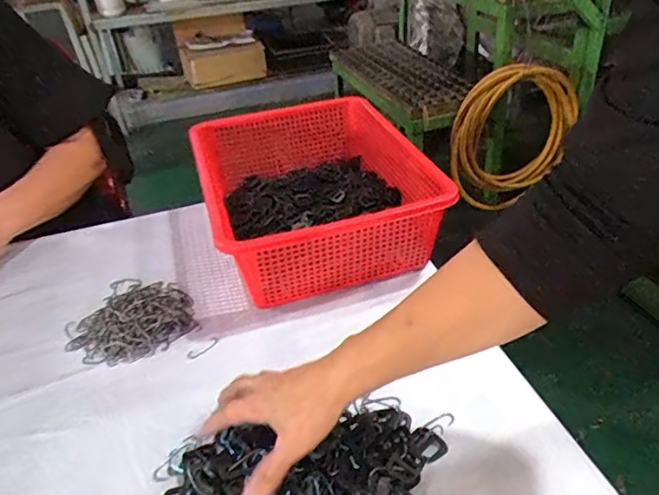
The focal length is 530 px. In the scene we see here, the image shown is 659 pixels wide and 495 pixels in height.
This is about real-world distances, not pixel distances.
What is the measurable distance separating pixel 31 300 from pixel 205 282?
203 mm

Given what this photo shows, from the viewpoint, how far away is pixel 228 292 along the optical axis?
2.126ft

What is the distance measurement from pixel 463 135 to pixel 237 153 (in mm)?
733

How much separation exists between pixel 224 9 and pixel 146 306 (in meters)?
1.87

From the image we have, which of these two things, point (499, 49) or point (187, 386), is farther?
point (499, 49)

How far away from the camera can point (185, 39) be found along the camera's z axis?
7.921 feet

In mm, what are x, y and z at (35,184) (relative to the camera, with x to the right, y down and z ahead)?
(-393, -84, 721)

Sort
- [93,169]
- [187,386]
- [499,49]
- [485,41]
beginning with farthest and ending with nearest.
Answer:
[485,41], [499,49], [93,169], [187,386]

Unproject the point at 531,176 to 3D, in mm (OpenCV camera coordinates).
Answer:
(560, -195, 1430)

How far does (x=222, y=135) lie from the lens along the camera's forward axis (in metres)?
0.79

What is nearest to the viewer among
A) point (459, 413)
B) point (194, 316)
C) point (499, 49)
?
point (459, 413)

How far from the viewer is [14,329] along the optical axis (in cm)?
60.8

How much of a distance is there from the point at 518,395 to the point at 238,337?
0.30 meters

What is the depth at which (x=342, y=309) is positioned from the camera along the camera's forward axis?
0.60m

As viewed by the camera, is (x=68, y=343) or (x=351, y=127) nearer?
(x=68, y=343)

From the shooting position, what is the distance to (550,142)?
136.7cm

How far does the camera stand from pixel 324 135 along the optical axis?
2.717 ft

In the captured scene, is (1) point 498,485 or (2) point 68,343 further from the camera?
(2) point 68,343

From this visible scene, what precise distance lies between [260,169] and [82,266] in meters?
0.28

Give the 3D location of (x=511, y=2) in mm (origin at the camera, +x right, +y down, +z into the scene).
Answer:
(427, -575, 1216)

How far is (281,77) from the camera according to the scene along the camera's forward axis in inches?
107.03

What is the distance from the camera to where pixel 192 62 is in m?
2.52

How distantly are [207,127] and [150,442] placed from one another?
1.513ft
